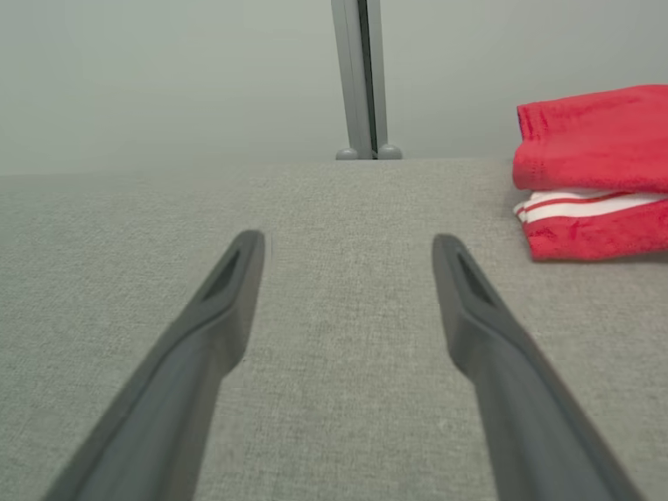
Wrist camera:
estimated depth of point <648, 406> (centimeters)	17.3
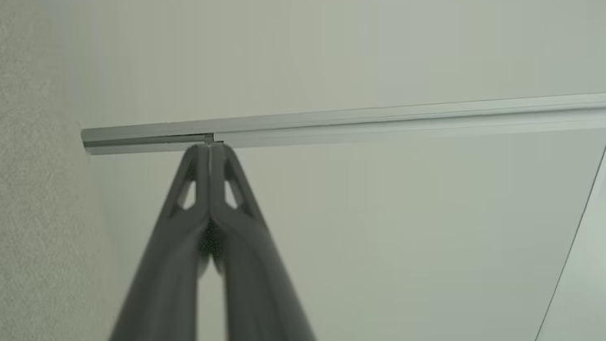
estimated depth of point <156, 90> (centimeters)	67.8
